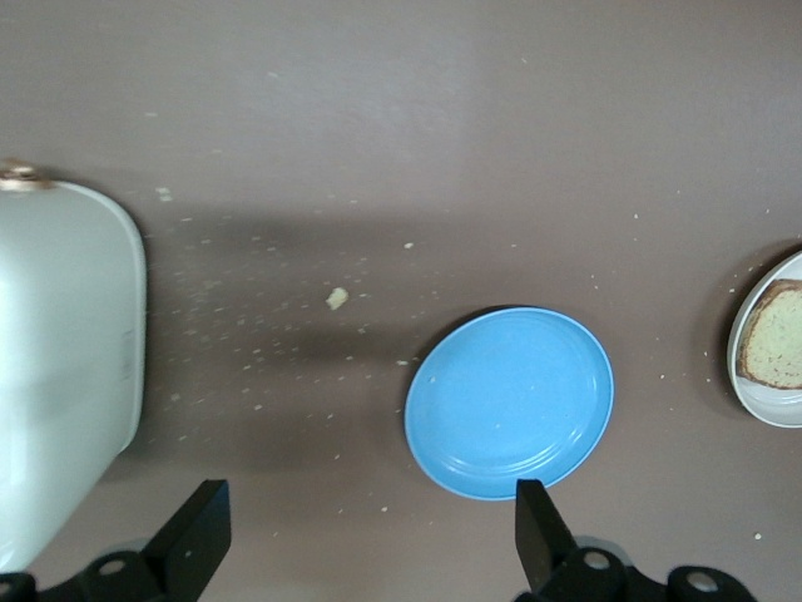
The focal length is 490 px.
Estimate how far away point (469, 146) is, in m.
0.393
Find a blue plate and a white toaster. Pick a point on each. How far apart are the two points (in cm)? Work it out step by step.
Blue plate: pixel (510, 398), depth ~ 46.4 cm
White toaster: pixel (70, 247), depth ~ 28.6 cm
Difference across the image ~ 32.4 cm
Depth difference = 46.4 - 28.6 = 17.8 cm
Total distance = sqrt(difference across the image**2 + depth difference**2) = sqrt(32.4**2 + 17.8**2) = 37.0 cm
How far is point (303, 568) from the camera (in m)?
0.497
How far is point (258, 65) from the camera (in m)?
0.355
